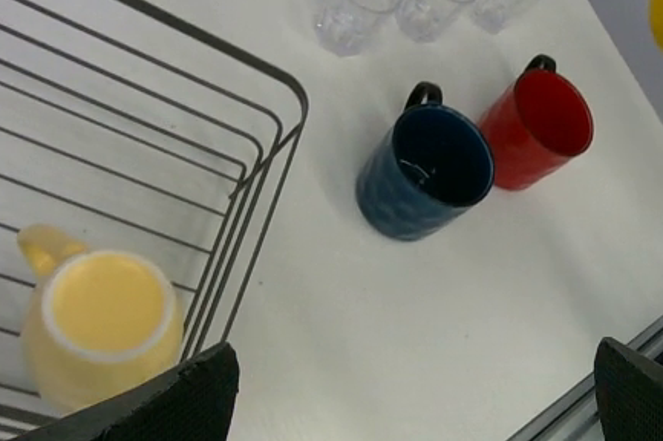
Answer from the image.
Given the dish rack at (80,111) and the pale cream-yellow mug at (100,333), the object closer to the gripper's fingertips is the pale cream-yellow mug.
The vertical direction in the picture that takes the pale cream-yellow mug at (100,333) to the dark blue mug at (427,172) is up.
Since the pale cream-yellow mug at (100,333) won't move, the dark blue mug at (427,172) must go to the left in the image to meet it.
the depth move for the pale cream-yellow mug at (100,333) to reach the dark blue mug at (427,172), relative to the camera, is farther
